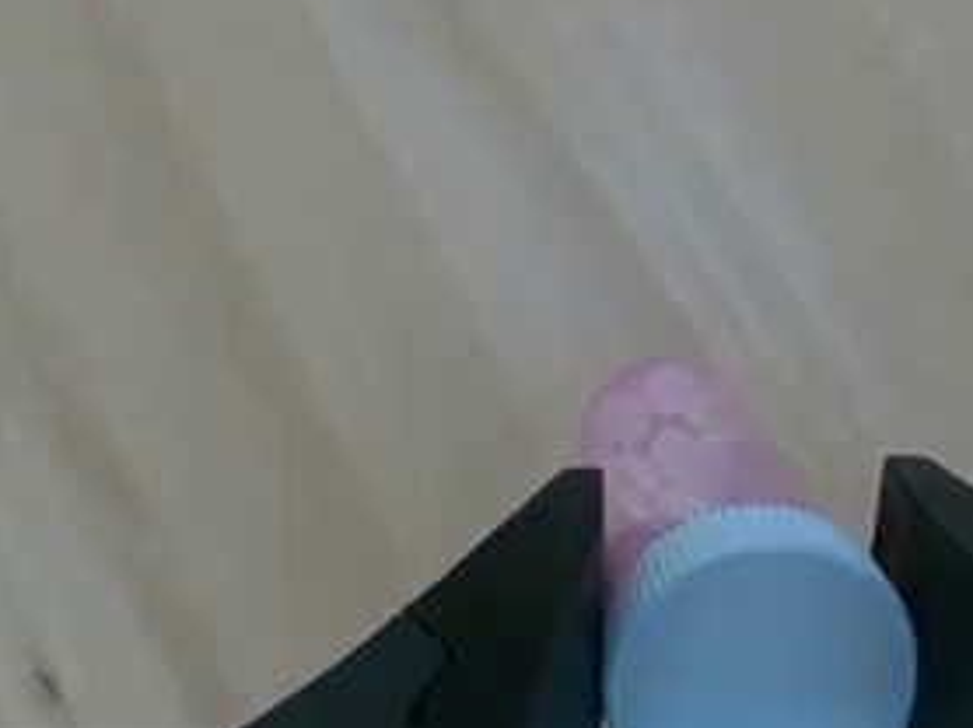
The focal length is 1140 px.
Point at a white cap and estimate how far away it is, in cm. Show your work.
Position in the image: (761, 628)
Edge pixels: (610, 666), (915, 666)
Apparent size = 915 - 610 = 305 px
True size ≈ 2.4 cm
Depth = focal length × true size / apparent size = 1140 × 2.4 / 305 = 9.0 cm
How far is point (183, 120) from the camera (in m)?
0.203
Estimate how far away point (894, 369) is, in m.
0.204
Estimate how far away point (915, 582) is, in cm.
9.1
